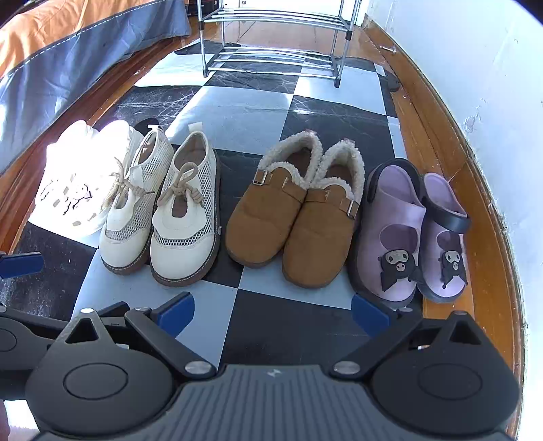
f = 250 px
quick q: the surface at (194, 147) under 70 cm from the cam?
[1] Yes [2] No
[1] Yes
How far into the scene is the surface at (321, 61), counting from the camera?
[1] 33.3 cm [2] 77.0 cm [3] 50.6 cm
[2] 77.0 cm
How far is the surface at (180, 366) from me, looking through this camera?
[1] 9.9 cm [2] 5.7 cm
[2] 5.7 cm
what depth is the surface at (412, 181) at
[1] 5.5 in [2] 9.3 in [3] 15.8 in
[3] 15.8 in
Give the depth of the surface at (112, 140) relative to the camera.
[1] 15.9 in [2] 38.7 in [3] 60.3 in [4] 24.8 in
[1] 15.9 in
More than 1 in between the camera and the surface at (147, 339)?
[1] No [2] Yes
[2] Yes
